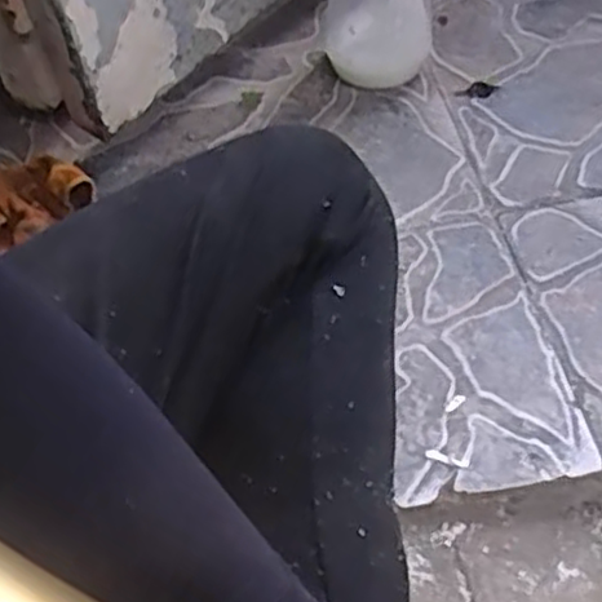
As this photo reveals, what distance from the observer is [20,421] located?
0.346 metres

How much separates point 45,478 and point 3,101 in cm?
48.5

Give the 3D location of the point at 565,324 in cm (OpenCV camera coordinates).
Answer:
(21.0, 2.0, 69.2)

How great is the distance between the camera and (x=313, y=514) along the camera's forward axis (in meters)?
0.497

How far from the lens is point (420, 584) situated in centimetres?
57.8

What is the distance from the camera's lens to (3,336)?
358 millimetres

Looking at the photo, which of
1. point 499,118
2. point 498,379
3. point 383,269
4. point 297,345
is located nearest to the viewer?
point 297,345

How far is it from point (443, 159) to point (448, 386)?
258 millimetres

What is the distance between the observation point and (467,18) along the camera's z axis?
3.233 ft

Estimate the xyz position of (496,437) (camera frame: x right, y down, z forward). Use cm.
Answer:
(14.2, 10.0, 62.5)

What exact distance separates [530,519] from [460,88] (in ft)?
1.526

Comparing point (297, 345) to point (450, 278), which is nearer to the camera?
point (297, 345)

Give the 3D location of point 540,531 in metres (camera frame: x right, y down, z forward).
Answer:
(0.170, 0.165, 0.607)

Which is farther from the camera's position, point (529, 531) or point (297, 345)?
point (529, 531)

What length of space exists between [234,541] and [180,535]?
0.076ft

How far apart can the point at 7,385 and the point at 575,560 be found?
16.87 inches

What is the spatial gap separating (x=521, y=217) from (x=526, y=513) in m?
0.276

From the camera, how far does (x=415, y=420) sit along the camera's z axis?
63.9 centimetres

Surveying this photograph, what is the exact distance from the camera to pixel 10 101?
28.90 inches

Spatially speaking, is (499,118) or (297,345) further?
(499,118)

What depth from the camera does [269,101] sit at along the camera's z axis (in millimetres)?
889

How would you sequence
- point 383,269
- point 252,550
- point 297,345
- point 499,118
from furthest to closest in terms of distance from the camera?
point 499,118, point 383,269, point 297,345, point 252,550

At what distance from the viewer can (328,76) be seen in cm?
90.1
